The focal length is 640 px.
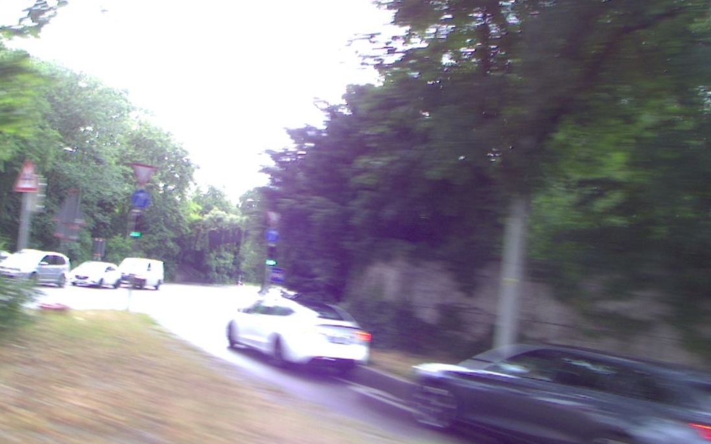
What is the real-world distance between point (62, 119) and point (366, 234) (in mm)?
43780

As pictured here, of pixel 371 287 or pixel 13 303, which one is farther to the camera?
pixel 371 287

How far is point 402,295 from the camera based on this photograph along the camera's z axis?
57.8ft

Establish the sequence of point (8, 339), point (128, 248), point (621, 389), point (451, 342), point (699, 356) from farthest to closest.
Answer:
point (128, 248), point (451, 342), point (699, 356), point (8, 339), point (621, 389)

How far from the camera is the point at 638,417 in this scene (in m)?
6.78

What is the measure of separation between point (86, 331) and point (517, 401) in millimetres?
8031

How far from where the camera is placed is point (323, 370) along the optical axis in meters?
13.7

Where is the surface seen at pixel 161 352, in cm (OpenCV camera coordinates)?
(-339, 219, 1069)

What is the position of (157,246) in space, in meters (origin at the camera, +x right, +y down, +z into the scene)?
(-21.32, 2.45, 66.58)

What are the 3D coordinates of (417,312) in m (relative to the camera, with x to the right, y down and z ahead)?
(1.66, 2.40, 17.73)

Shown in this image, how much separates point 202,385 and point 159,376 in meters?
0.59

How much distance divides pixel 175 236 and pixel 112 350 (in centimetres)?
6104

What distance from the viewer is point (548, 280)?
1602 cm

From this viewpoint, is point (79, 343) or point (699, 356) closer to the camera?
point (79, 343)

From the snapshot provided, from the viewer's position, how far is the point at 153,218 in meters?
68.1

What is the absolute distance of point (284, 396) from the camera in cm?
850

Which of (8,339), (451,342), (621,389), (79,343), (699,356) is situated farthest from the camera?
(451,342)

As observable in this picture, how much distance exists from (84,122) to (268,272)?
36335 millimetres

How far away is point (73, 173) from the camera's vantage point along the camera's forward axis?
5195cm

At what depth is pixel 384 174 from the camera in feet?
58.0

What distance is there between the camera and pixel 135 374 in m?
8.16

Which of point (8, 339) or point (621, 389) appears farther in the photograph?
point (8, 339)

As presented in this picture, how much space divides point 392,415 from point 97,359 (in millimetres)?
4430
